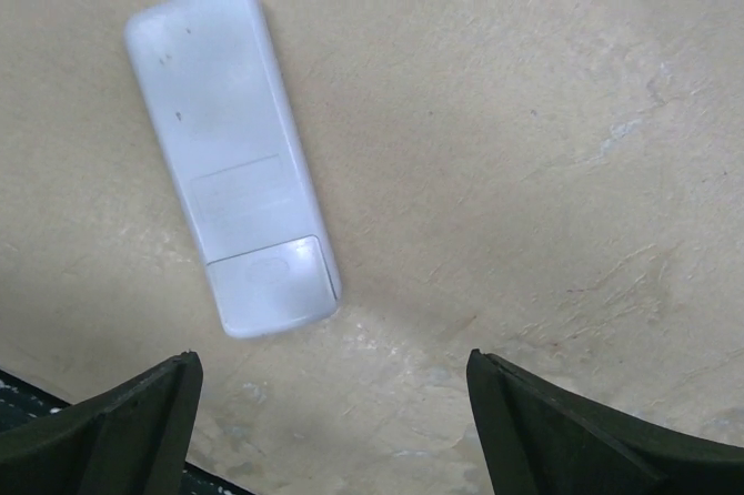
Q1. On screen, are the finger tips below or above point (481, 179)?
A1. Below

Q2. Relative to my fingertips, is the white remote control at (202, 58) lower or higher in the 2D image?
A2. Higher

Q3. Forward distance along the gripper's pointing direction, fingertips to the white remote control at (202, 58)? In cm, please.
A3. Around 10.0 cm

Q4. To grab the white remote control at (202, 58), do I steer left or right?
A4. Left

